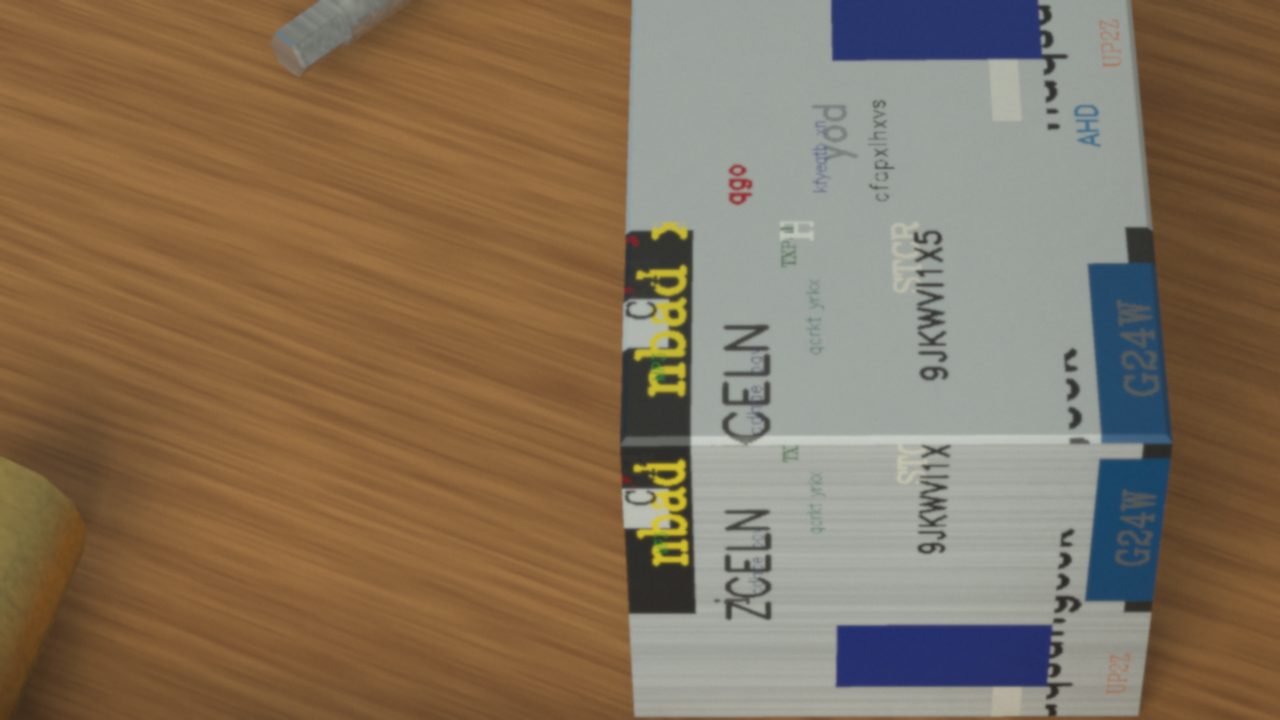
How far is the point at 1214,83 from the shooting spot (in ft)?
1.918

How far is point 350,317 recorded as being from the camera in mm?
559

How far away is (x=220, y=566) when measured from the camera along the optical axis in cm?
52.9

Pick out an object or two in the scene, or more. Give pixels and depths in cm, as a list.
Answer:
- box (889, 360): 47.1 cm

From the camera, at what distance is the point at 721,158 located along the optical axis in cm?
49.4

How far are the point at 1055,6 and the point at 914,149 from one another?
33mm

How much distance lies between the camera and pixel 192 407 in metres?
0.548

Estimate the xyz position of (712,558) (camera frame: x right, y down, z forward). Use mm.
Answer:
(9, 26, 482)

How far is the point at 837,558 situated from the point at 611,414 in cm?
7.3

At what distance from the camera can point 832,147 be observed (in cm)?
49.5

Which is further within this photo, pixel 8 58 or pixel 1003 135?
pixel 8 58

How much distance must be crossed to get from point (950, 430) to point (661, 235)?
0.161ft

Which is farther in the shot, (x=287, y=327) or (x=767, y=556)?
(x=287, y=327)

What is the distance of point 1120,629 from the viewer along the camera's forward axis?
49.2 cm

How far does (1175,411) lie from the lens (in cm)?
54.2

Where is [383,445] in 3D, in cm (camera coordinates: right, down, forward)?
(-3.7, 1.2, 54.3)

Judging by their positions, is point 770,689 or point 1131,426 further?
point 770,689

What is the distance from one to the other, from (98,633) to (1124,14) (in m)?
0.167
